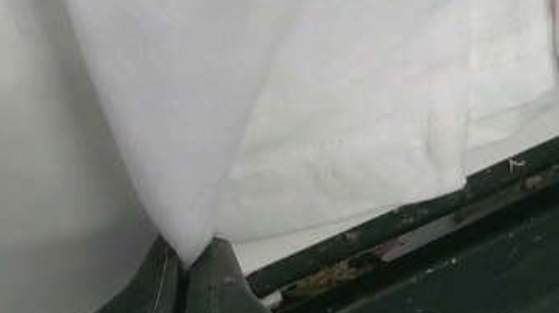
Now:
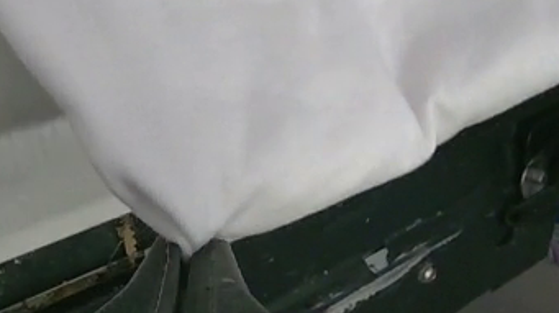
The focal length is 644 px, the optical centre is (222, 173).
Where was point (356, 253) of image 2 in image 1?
[553, 292]
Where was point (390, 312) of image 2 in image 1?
out of view
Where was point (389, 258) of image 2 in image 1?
out of view
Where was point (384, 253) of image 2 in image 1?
out of view
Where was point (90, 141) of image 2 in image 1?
out of view
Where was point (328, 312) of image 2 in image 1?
out of view
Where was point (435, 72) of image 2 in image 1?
out of view
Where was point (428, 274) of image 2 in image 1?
out of view
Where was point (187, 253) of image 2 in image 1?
on the gripper
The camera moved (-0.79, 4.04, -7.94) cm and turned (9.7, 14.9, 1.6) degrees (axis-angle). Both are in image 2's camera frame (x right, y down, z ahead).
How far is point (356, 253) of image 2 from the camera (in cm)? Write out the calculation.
Match in image 1: (553, 292)
Lens distortion: small
Corrected for the turn = (553, 292) rotated by (-9.7, -14.9, -1.6) degrees = (376, 386)
Parallax in y = 386 − 253 = 133 px
Pixels from centre = 386 − 173 = 213 px
Depth = (focal length × move down − pixels from centre × move ahead) ÷ parallax = (644 × 4.04 − 213 × (-7.94)) ÷ 133 = (2601.76 − (-1691.22)) ÷ 133 = 4292.98 ÷ 133 = 32.3 cm
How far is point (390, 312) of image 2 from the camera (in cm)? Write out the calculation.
Match in image 1: out of view, so can't triangulate
Depth ≈ 35.1 cm
